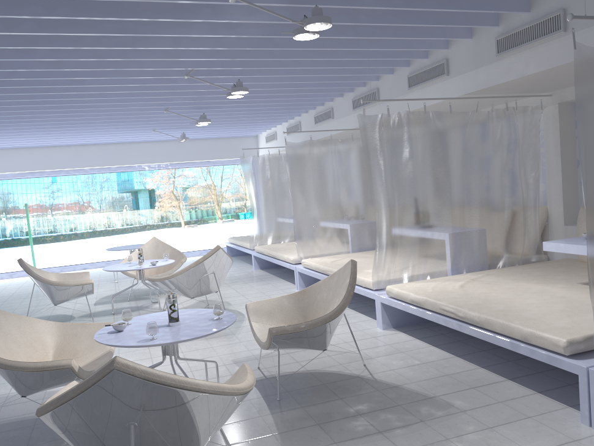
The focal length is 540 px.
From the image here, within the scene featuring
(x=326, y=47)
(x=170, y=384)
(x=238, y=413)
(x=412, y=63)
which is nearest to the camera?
(x=170, y=384)

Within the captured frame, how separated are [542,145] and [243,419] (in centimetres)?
434

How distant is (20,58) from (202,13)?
164 centimetres

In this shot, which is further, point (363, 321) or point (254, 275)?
point (254, 275)

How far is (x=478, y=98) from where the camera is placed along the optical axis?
4989 mm

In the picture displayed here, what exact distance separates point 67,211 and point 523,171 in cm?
1011

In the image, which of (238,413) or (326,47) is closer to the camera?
(238,413)

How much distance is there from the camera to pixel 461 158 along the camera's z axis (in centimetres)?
501

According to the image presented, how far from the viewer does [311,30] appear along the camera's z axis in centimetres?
336

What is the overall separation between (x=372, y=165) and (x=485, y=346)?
174 cm

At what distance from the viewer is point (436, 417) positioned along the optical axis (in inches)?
114

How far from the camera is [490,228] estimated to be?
16.6 feet

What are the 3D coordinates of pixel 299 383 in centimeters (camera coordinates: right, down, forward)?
(2, 106, 358)

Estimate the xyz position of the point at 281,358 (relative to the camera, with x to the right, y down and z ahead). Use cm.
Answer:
(-12, 103, 414)

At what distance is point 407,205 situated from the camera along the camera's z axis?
4791 millimetres

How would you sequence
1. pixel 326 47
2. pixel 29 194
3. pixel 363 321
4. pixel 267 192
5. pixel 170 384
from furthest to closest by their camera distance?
pixel 29 194, pixel 267 192, pixel 363 321, pixel 326 47, pixel 170 384

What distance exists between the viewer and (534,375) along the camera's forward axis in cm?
339

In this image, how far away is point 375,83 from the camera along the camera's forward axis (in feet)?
21.3

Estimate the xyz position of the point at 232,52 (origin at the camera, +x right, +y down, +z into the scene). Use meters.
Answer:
(-0.57, -1.50, 4.79)

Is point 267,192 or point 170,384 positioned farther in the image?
point 267,192

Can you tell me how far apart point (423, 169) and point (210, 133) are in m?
6.61

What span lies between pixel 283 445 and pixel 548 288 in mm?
2322

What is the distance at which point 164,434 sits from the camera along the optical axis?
2068mm
